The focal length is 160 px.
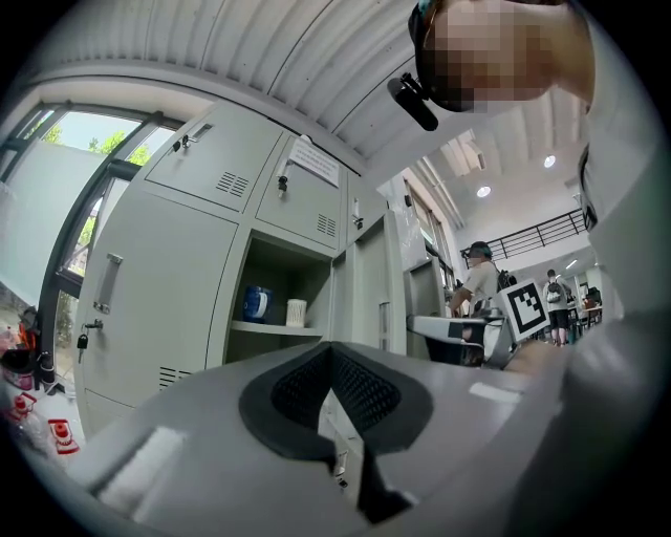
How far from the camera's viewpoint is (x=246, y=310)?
14.42 inches

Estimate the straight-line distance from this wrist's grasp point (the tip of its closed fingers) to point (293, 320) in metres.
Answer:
0.35

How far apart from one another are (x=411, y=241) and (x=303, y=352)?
1026 mm

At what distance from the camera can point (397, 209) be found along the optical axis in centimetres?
94.5

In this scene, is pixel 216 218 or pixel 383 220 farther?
pixel 216 218

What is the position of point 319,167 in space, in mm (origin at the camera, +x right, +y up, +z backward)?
(-52, 378, -552)

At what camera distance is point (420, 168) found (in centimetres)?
390.5

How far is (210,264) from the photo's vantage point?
27.3 cm

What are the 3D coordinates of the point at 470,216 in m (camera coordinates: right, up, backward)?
(5.765, 2.052, -5.285)

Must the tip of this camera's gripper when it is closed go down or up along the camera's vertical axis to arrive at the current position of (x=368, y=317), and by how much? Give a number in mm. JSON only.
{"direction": "down", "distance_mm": 42}

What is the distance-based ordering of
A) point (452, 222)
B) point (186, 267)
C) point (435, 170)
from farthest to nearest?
point (452, 222), point (435, 170), point (186, 267)

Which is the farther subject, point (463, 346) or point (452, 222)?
point (452, 222)

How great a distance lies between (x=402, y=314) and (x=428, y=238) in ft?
15.52

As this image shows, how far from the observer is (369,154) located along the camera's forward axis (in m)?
1.59

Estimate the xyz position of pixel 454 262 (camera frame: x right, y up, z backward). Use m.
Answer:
(4.763, 0.105, -5.331)

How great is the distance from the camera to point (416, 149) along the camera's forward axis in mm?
1223

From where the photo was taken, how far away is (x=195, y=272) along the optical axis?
252 mm

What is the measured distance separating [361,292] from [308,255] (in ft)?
0.67

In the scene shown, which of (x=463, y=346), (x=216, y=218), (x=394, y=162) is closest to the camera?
(x=463, y=346)

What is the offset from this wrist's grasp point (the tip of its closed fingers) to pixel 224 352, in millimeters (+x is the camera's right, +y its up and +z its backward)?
(-219, -119, -143)

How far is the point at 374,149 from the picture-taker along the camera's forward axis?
1.52m

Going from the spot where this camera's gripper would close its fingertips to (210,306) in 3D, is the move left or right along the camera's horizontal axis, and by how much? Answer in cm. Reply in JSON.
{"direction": "left", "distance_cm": 24.3}

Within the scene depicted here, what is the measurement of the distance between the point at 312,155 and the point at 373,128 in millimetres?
1325

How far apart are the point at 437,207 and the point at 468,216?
5.829ft

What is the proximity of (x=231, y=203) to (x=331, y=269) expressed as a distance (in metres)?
0.32

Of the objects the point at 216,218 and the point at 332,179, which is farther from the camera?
the point at 332,179

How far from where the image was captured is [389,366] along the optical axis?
0.07 metres
